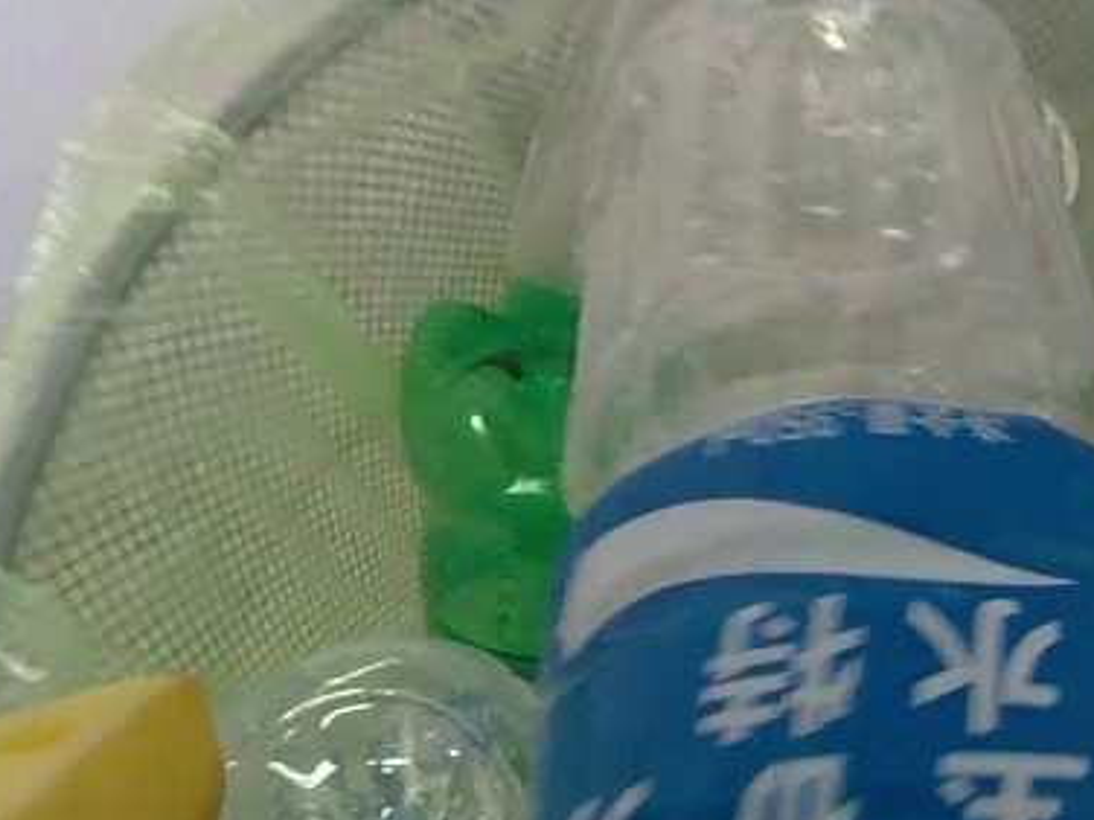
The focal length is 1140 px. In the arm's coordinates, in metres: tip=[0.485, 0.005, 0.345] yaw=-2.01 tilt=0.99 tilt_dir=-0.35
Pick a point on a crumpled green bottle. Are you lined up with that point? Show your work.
Crumpled green bottle: at (484, 481)
Going straight down, the gripper lands at: (736, 721)
Error right in the image ≈ -0.065 m
Error up in the image ≈ 0.069 m
Image right, in the arm's axes = (cos(yaw), sin(yaw)) = (cos(-2.01), sin(-2.01)) = (-0.425, -0.905)
Image up, in the arm's axes = (-sin(yaw), cos(yaw)) = (0.905, -0.425)
Move = error right × image right + error up × image up = -0.065 × (-0.425, -0.905) + 0.069 × (0.905, -0.425) = (0.090, 0.030) m
New position = tip + move = (0.485, 0.005) + (0.090, 0.030) = (0.575, 0.035) m
Distance to move = √(0.090² + 0.030²) = 0.095 m
Lined up (within 0.02 m)? 0.095 ≥ 0.02, so no
